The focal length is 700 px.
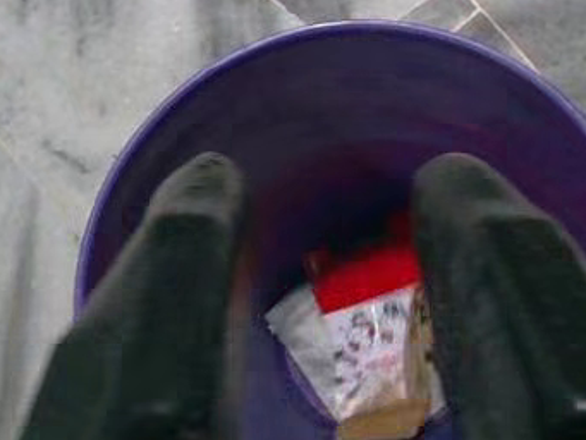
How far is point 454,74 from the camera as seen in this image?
1.275 feet

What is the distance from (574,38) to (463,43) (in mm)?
400

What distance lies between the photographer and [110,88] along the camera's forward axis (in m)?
0.775

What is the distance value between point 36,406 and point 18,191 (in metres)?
0.757

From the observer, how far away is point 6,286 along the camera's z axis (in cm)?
74.2

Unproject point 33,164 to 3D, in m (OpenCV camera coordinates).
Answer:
(-0.291, -0.063, 0.769)

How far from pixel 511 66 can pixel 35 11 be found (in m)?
0.656

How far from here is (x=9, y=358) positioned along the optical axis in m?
0.725

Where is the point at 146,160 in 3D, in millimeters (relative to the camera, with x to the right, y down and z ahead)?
(-82, -33, 387)

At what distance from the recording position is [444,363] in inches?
3.21

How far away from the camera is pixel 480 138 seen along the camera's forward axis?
1.392ft

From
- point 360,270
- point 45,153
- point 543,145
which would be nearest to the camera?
point 543,145

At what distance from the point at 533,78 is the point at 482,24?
0.400 metres

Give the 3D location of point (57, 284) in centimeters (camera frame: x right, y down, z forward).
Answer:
(-24.6, 6.6, 73.2)

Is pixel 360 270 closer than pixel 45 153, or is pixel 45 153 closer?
pixel 360 270

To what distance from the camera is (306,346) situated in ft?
2.055

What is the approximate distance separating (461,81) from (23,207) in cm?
54.2

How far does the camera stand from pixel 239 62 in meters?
0.382

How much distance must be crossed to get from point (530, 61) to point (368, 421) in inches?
15.42

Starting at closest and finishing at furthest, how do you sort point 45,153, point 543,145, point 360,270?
point 543,145
point 360,270
point 45,153

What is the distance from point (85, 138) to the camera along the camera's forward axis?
0.766 meters

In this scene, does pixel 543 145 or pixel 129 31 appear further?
pixel 129 31
